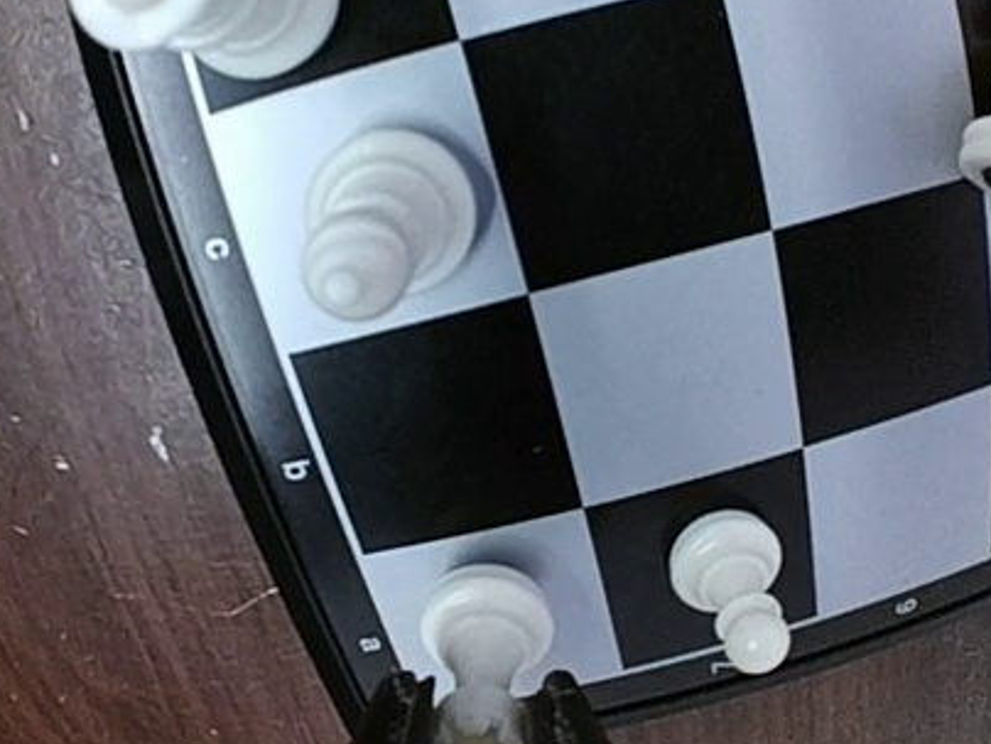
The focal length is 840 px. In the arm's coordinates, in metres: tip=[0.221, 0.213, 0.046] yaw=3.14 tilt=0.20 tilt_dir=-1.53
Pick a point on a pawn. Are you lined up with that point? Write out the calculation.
Pawn: at (737, 585)
Where the gripper would land: (480, 705)
Gap right in the image ~ 0.035 m
Gap up in the image ~ 0.008 m
Image right, in the arm's axes = (cos(yaw), sin(yaw)) = (cos(3.14), sin(3.14)) = (-1.000, 0.002)
Image up, in the arm's axes = (-sin(yaw), cos(yaw)) = (-0.002, -1.000)
Move = gap right * image right + gap up * image up = 0.035 * (-1.000, 0.002) + 0.008 * (-0.002, -1.000) = (-0.035, -0.008) m
Target = tip + move = (0.221, 0.213) + (-0.035, -0.008) = (0.186, 0.205) m
Distance to move = sqrt((-0.035)**2 + (-0.008)**2) = 0.036 m
Lined up (within 0.02 m)? 0.036 >= 0.02, so no
